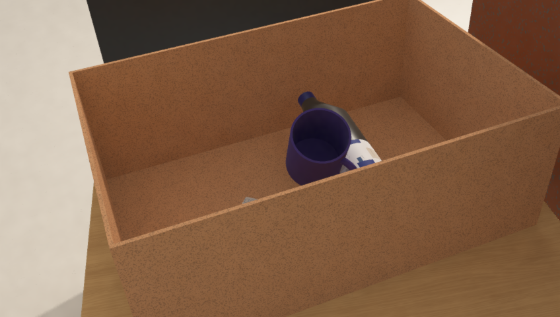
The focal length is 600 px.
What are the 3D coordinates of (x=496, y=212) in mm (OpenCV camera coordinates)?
(309, 78, 856)

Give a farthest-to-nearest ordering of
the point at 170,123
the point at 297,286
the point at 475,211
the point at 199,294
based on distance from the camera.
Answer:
the point at 170,123 → the point at 475,211 → the point at 297,286 → the point at 199,294

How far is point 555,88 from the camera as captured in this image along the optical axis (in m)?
0.967

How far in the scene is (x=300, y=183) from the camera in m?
0.862

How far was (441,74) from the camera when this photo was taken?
1040mm

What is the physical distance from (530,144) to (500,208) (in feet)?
0.360

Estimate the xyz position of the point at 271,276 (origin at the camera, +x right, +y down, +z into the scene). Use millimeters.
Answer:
(-11, 148, 750)

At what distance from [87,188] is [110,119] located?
122.3cm

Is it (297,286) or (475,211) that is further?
(475,211)

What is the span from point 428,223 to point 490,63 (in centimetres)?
27.5

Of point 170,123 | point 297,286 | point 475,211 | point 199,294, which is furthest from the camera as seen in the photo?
point 170,123

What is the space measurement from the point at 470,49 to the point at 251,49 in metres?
0.355

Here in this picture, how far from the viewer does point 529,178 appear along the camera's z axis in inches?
32.96

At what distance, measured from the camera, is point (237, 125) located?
109.3 centimetres

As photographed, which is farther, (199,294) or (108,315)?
(108,315)

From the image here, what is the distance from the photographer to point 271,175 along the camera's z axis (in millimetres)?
1037

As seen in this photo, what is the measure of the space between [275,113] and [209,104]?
0.131 metres

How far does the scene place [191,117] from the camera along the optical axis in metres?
1.047

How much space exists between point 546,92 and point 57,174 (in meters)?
1.828

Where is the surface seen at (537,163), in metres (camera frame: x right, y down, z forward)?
(0.353, 0.007, 0.823)

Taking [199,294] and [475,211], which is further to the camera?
[475,211]

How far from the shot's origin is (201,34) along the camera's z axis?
1433 mm

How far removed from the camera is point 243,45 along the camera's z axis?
1.002 metres
